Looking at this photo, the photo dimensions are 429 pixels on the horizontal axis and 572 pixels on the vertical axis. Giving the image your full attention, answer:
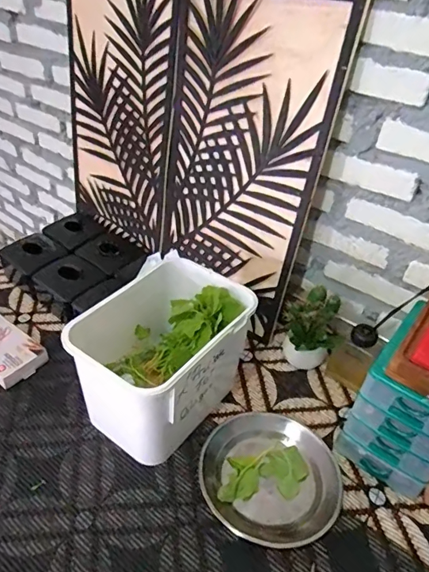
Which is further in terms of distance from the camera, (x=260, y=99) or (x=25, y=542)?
(x=260, y=99)

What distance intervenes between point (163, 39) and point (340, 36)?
312mm

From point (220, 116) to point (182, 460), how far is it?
1.907ft

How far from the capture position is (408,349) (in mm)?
593

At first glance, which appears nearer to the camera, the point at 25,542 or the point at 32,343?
the point at 25,542

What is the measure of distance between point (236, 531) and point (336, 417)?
0.896 feet

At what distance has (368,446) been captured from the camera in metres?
0.691

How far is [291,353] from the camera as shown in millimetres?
872

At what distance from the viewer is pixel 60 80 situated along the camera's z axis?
3.375 feet

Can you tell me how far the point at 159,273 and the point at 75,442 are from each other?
316 millimetres

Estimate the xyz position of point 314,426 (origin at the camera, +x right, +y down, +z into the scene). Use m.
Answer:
(0.171, 0.244, 0.774)

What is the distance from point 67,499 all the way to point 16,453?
4.91 inches

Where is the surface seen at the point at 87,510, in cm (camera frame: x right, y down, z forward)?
(-18.8, 33.3, 63.0)

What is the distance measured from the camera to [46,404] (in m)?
0.764

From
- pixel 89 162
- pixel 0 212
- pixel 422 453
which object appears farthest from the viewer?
pixel 0 212

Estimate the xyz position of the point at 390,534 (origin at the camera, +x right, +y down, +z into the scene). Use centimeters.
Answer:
(25.0, 35.7, 64.4)

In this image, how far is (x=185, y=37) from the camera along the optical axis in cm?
75.4

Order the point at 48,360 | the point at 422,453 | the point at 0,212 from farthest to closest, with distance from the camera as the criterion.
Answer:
the point at 0,212 > the point at 48,360 > the point at 422,453

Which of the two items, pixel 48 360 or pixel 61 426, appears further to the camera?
pixel 48 360

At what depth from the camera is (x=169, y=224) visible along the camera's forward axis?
3.096 ft

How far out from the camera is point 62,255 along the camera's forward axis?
970 millimetres

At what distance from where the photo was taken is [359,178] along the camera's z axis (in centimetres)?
72.6

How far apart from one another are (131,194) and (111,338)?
0.351 metres
